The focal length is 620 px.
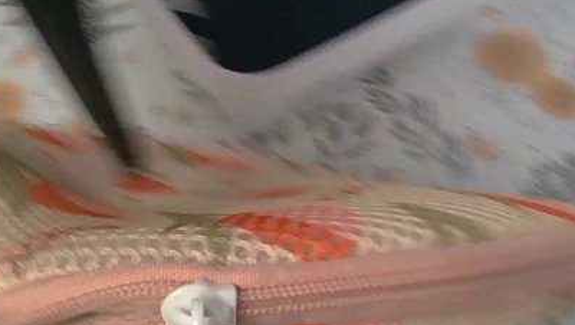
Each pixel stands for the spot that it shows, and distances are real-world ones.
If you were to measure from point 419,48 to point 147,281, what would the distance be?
1.207 feet

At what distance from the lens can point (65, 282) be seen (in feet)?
0.31

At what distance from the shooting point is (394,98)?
0.41 metres

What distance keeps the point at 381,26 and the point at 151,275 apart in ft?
0.76

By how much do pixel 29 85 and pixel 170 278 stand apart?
345 millimetres

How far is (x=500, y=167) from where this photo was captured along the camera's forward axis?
0.39 m

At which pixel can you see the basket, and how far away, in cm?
(351,55), 29.3 cm

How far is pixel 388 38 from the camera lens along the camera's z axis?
0.981 ft

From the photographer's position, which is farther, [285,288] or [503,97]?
[503,97]

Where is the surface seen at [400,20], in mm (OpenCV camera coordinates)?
(52, -67, 302)

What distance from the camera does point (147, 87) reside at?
1.311ft

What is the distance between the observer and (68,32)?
0.12 m

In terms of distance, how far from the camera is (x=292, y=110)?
399mm

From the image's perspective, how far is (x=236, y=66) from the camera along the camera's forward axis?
1.254ft

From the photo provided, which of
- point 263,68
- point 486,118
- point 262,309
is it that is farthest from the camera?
point 486,118

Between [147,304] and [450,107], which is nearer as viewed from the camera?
[147,304]

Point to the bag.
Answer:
(279,235)

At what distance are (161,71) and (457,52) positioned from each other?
19.8cm

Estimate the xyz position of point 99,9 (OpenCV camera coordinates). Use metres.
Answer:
(-0.134, -0.109, 0.428)
